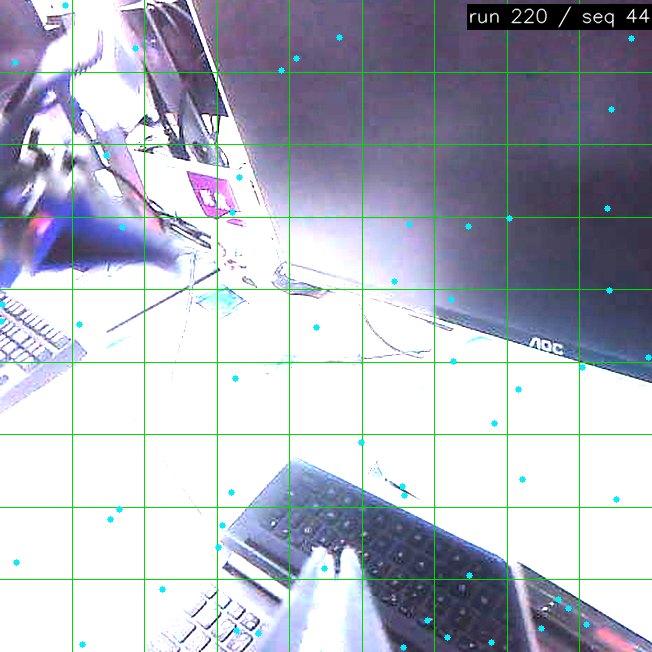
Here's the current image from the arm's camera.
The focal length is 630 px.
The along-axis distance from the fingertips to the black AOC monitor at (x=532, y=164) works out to 10.6 inches.
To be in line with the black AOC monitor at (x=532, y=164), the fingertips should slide 2.9 inches right.
